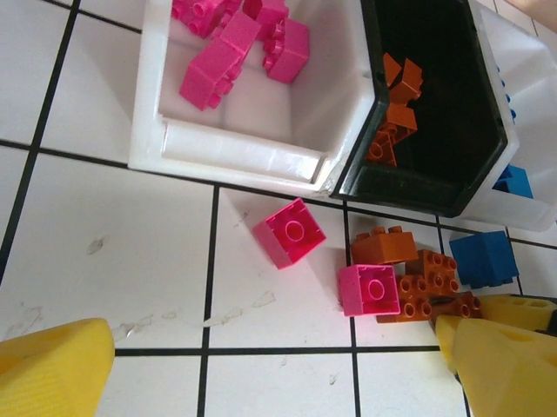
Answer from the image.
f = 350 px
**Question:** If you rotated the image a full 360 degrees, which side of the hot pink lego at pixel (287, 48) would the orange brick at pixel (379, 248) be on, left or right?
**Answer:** right

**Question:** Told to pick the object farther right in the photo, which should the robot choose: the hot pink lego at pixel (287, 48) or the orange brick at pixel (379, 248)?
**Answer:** the orange brick

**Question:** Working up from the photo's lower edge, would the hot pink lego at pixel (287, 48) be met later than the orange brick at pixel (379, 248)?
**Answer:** yes

